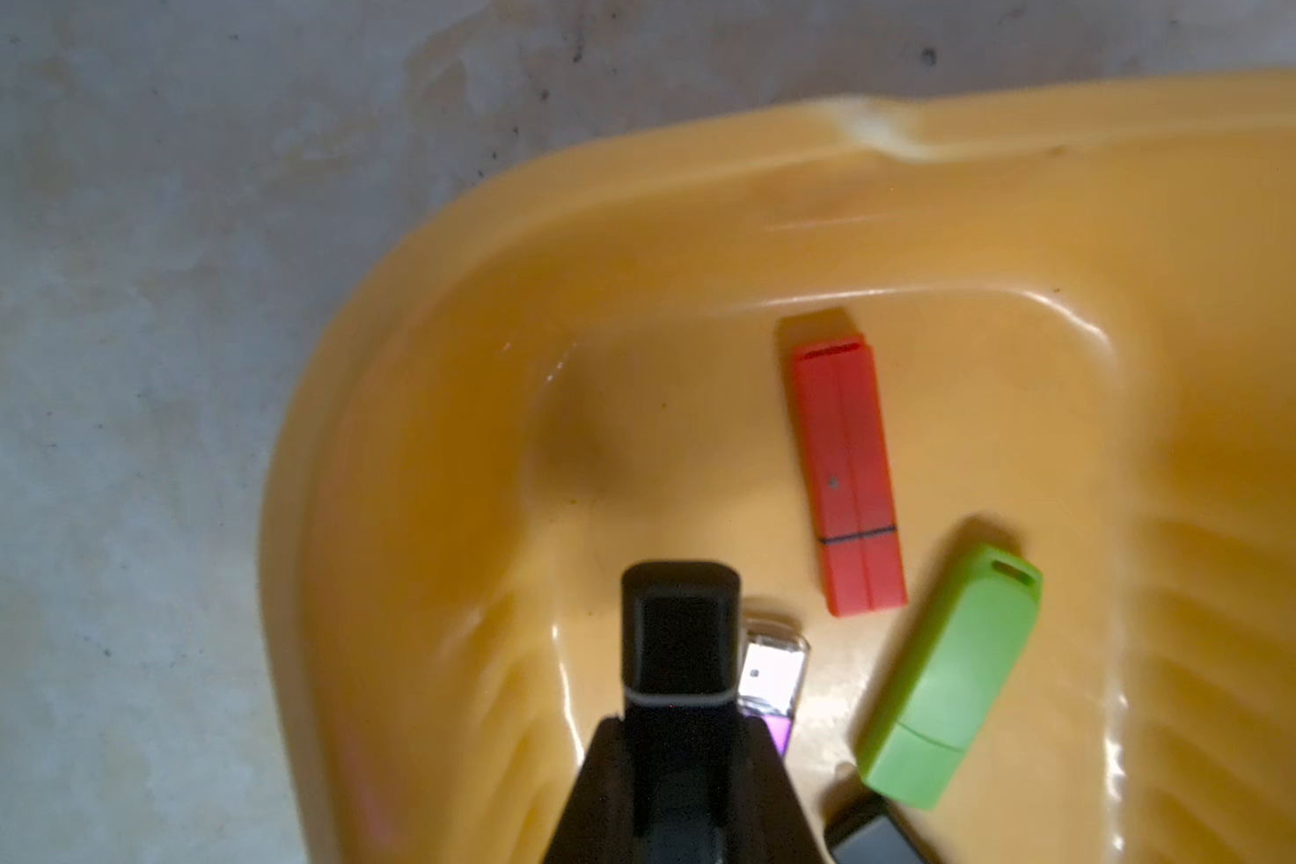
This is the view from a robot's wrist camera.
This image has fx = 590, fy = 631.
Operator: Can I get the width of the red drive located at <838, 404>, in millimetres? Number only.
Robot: 17
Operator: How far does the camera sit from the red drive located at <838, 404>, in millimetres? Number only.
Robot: 124
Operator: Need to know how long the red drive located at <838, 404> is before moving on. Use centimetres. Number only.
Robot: 5.6
